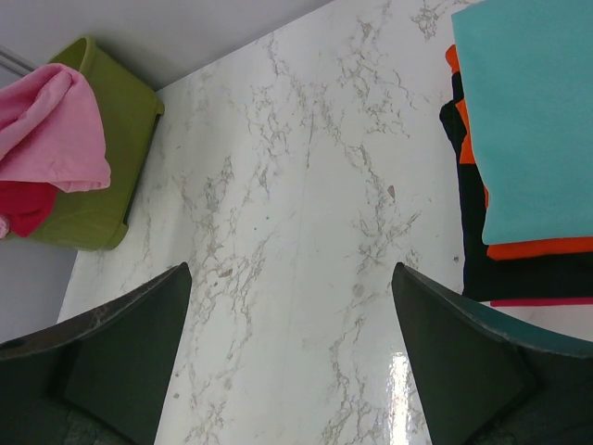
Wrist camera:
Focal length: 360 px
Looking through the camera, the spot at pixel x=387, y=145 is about 391 millimeters away.
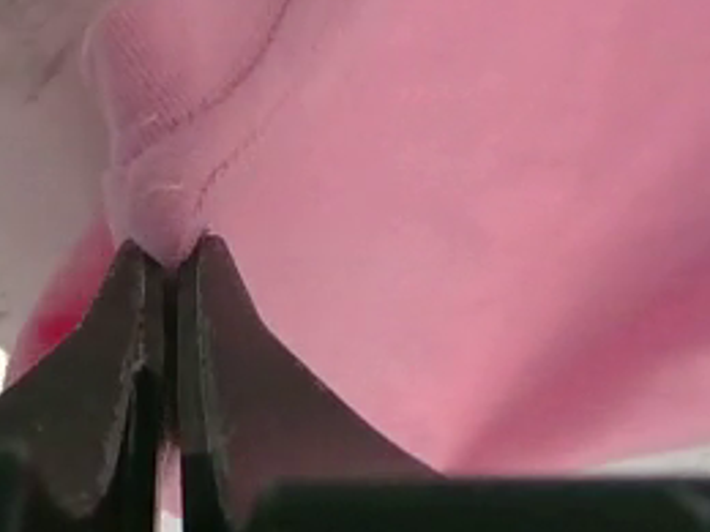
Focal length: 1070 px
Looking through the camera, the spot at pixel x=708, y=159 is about 284 millimeters away.
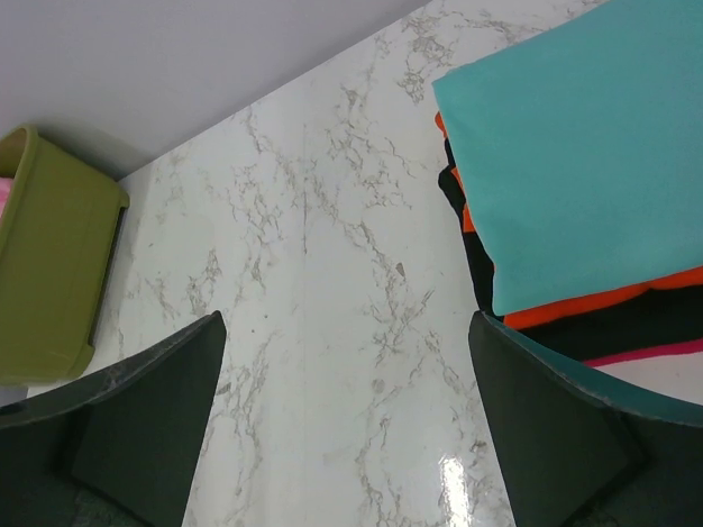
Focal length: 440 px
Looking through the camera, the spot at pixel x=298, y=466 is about 396 millimeters away.
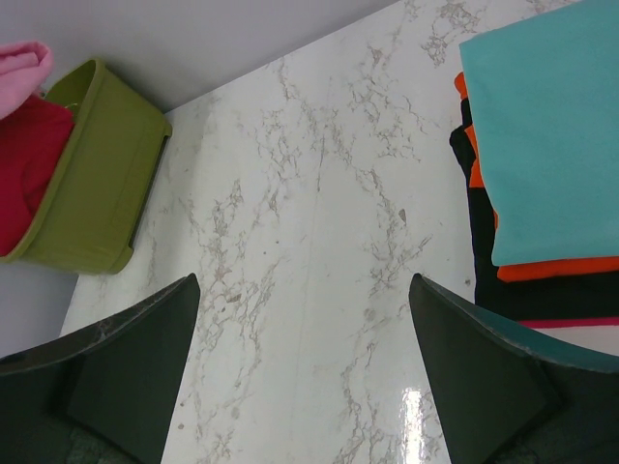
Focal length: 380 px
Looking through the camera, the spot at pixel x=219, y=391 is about 447 millimeters away.
